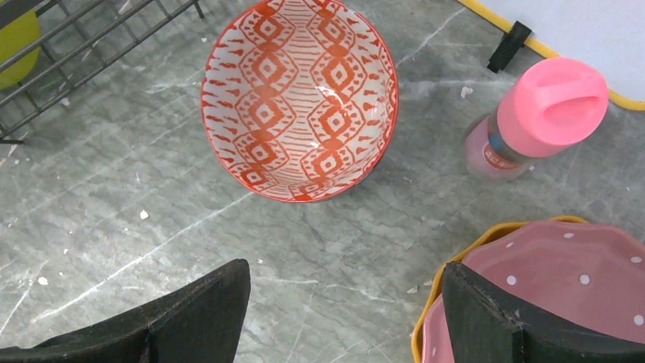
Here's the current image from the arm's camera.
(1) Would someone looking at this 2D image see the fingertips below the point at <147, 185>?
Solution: Yes.
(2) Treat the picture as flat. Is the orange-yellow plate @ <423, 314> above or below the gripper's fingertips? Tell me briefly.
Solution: In the picture, the orange-yellow plate @ <423, 314> is below the gripper's fingertips.
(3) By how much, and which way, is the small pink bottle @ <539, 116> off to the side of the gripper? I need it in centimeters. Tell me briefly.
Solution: 8.6 centimetres right, more or less.
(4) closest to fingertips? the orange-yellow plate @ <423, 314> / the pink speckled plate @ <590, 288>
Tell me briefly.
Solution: It would be the orange-yellow plate.
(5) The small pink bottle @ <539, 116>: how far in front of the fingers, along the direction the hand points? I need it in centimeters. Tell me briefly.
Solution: 7.0 centimetres in the pointing direction.
